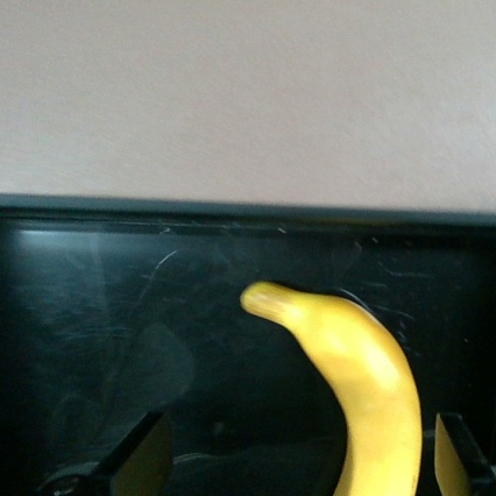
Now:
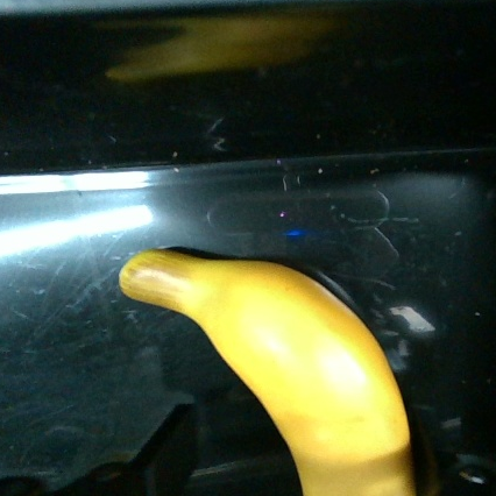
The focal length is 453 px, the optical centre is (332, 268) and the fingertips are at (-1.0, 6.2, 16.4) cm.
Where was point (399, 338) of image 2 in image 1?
[414, 352]
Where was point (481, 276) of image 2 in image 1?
[470, 316]
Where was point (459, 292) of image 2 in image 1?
[455, 325]
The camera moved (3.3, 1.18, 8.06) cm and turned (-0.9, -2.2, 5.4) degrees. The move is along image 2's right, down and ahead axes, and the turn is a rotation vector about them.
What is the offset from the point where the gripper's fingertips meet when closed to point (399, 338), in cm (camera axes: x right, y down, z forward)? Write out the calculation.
Match in image 1: (414, 352)
Lens distortion: small
With the camera's turn undone = (414, 352) rotated by (0.9, 2.2, -5.4) degrees = (439, 336)
Parallax in x = 439 − 399 = 40 px
Pixels from centre = 439 − 332 = 107 px
Depth = (focal length × move right − pixels from centre × move ahead) / parallax = (453 × 3.3 − 107 × 8.06) / 40 = (1494.9 − 862.42) / 40 = 632.48 / 40 = 15.8 cm
Right of the camera = (x − centre x) × depth / focal length = (399 − 332) × 15.8 / 453 = 2.3 cm
Down from the camera = (y − centre y) × depth / focal length = (338 − 268) × 15.8 / 453 = 2.4 cm
Offset = (right, down, depth) − fingertips = (2.3, 2.4, 15.8) − (-1.0, 6.2, 16.4) = (3.3, -3.8, -0.6) cm
If I closed now, would that point be between the fingertips? no
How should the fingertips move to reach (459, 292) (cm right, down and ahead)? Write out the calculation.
Match in image 1: (455, 325)
Lens distortion: small
With the camera's turn undone = (455, 325) rotated by (0.9, 2.2, -5.4) degrees = (478, 306)
Parallax in x = 478 − 459 = 19 px
Pixels from centre = 478 − 332 = 146 px
Depth = (focal length × move right − pixels from centre × move ahead) / parallax = (453 × 3.3 − 146 × 8.06) / 19 = (1494.9 − 1176.76) / 19 = 318.14 / 19 = 16.7 cm
Right of the camera = (x − centre x) × depth / focal length = (459 − 332) × 16.7 / 453 = 4.7 cm
Down from the camera = (y − centre y) × depth / focal length = (292 − 268) × 16.7 / 453 = 0.9 cm
Offset = (right, down, depth) − fingertips = (4.7, 0.9, 16.7) − (-1.0, 6.2, 16.4) = (5.7, -5.3, 0.3) cm
If I closed now, would that point be between the fingertips? no
